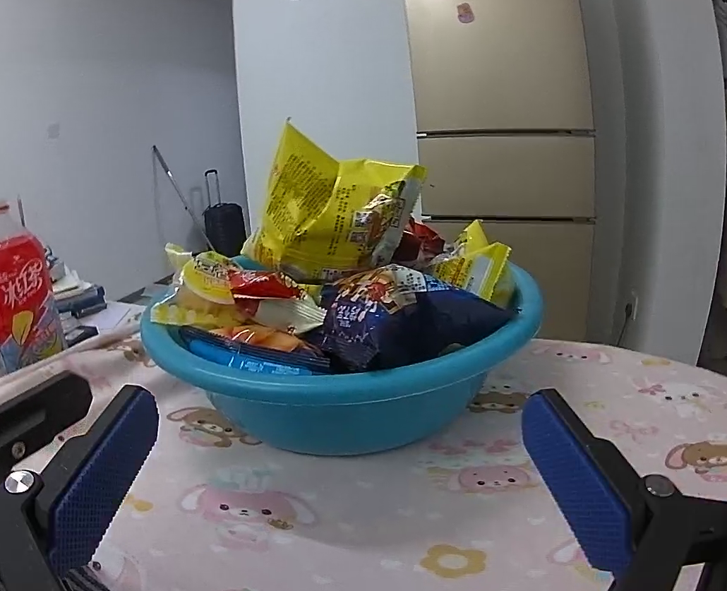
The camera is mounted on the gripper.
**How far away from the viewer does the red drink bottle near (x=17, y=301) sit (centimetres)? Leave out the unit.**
35.2

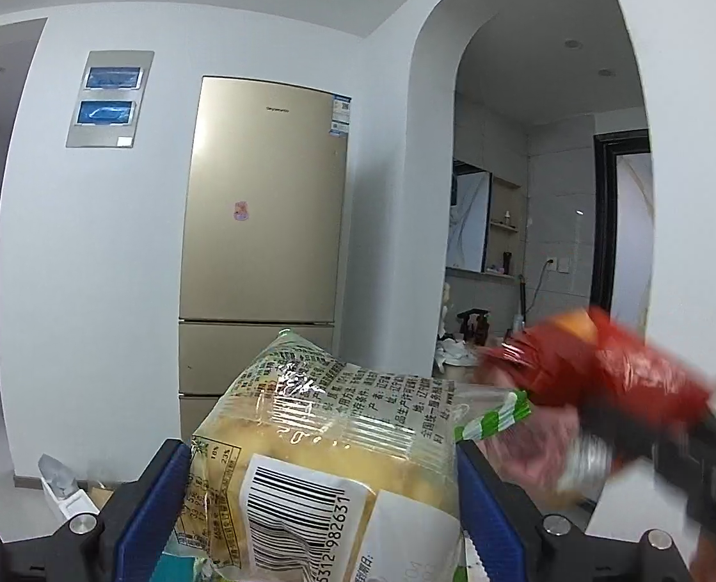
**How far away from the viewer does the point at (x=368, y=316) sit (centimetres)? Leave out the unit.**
167.3

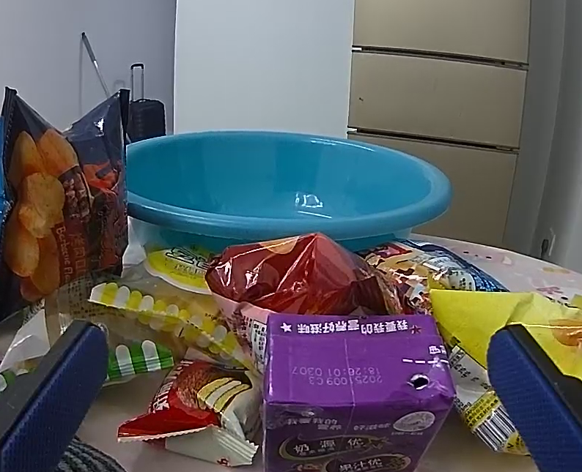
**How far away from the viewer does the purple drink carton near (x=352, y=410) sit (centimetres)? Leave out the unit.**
14.5

